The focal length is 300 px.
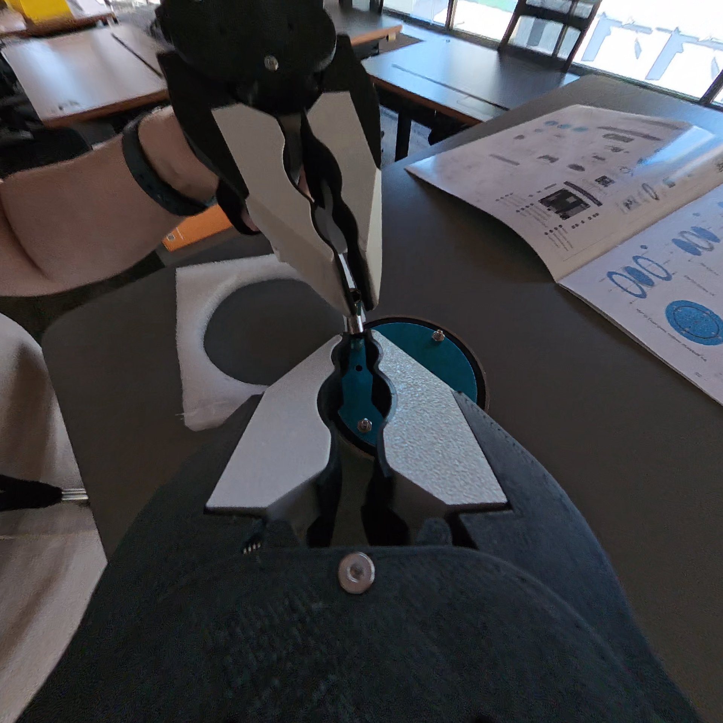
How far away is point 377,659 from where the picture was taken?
4.1 cm

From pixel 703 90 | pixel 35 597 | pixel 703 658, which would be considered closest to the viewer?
pixel 703 658

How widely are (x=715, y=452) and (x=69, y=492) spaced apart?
0.381 metres

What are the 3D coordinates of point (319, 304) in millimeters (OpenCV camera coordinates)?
(-33, -44, 233)

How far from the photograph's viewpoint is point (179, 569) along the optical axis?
0.054m

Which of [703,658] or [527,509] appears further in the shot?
[703,658]

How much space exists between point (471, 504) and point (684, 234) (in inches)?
14.05

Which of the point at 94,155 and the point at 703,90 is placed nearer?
the point at 94,155

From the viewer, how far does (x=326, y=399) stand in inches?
3.87

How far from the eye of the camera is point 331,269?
130 millimetres

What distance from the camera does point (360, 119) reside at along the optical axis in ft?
0.470

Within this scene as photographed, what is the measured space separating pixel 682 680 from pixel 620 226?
0.993ft

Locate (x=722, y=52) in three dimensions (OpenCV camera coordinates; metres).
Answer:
(2.437, -2.088, 2.048)

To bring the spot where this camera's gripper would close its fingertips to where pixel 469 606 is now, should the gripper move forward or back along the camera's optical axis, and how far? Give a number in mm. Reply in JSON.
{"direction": "back", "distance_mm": 107}

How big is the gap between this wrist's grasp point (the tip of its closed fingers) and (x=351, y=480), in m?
0.080

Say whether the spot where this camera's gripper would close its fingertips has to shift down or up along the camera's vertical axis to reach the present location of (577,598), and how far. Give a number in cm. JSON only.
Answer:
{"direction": "down", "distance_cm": 5.3}

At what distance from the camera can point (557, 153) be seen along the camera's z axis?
32.0 centimetres

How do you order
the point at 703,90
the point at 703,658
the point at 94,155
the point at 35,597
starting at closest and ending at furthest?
the point at 703,658, the point at 35,597, the point at 94,155, the point at 703,90

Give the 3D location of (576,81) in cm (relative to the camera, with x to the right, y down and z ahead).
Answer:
(31.5, -41.1, 44.5)

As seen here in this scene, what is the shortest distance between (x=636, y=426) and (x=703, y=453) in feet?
0.113

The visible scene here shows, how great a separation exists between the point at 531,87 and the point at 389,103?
2.258 ft

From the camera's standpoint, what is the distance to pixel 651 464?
17.0cm

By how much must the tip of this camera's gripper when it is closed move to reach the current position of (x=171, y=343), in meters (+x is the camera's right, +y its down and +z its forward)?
(-0.133, 0.000, 0.062)

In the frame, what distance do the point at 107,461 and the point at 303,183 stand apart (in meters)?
0.199

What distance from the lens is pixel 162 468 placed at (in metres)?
0.173

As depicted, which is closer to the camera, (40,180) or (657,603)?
(657,603)

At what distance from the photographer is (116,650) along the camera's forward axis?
0.139ft
